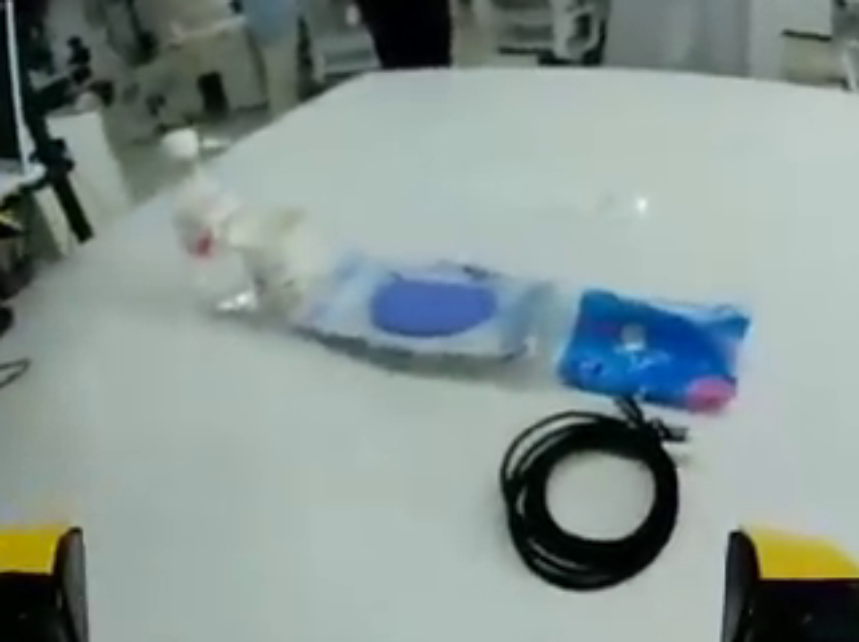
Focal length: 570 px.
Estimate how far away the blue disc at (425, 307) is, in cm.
48.0
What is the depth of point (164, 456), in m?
0.396
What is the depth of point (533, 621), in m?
0.245
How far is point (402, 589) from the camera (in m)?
0.277
